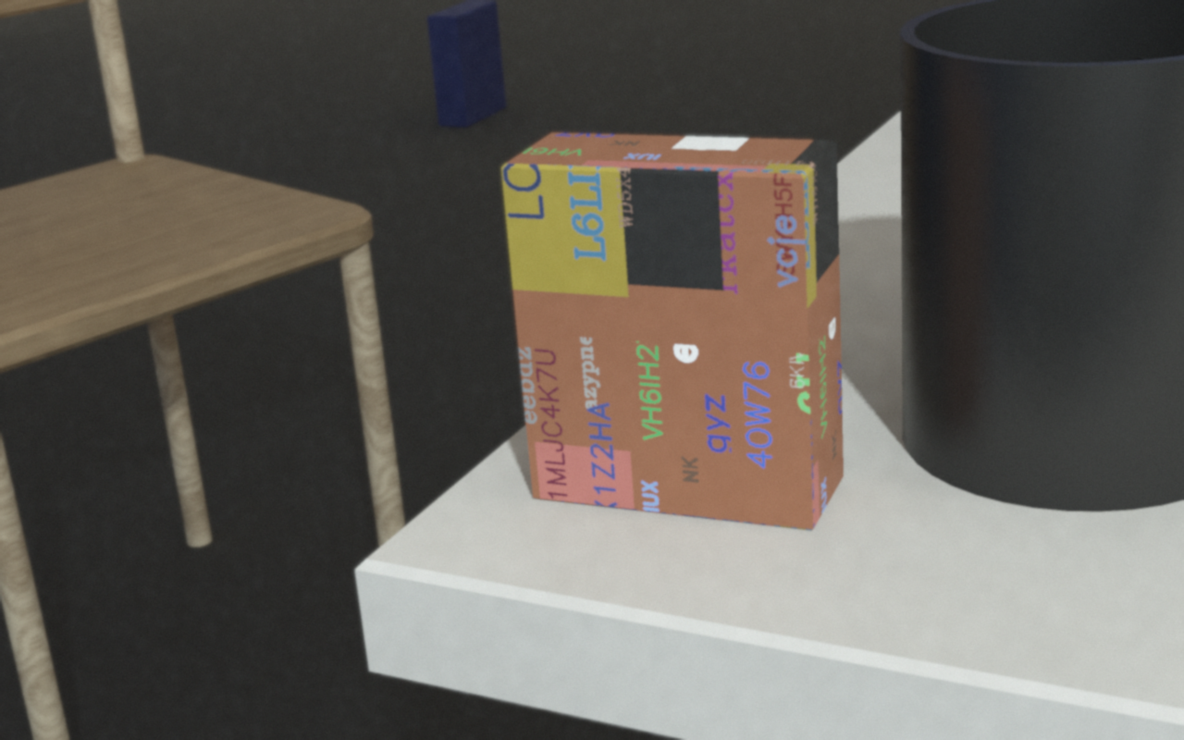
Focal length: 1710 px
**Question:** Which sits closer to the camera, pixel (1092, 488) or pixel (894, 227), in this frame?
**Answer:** Pixel (1092, 488) is nearer.

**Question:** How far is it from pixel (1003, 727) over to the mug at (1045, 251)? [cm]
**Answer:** My estimate is 10 cm.

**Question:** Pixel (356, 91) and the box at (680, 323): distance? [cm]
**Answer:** Looks like 391 cm.

